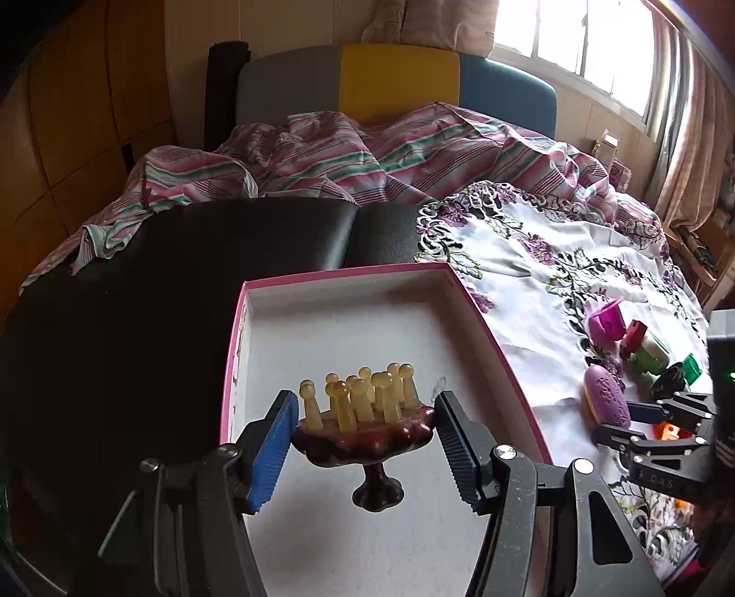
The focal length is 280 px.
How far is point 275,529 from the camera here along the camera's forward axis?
0.13 metres

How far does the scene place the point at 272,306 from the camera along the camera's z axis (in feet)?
0.79

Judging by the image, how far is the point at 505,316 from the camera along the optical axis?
0.26 meters

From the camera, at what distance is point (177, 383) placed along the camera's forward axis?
0.20 metres

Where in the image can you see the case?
(606, 399)

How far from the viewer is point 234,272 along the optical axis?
0.29 metres

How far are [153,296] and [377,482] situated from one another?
0.32 metres

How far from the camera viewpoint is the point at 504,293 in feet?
0.92

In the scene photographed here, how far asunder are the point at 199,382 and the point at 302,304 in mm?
114

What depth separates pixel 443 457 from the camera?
16.4cm

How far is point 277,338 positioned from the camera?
8.90 inches

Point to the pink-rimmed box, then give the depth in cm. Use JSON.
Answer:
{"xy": [349, 272], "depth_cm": 24.1}

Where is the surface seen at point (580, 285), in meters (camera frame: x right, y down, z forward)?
(0.298, -0.049, 0.306)

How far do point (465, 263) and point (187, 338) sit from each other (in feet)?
1.01

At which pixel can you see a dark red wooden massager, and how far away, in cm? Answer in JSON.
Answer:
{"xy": [367, 429], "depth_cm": 9.3}

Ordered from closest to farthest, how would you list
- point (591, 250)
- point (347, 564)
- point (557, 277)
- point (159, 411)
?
1. point (347, 564)
2. point (159, 411)
3. point (557, 277)
4. point (591, 250)

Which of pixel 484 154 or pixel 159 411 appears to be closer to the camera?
pixel 159 411

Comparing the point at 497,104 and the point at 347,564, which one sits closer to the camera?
the point at 347,564

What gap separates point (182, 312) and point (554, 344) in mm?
385

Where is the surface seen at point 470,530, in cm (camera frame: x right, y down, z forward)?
(6.4, 12.9, 13.0)
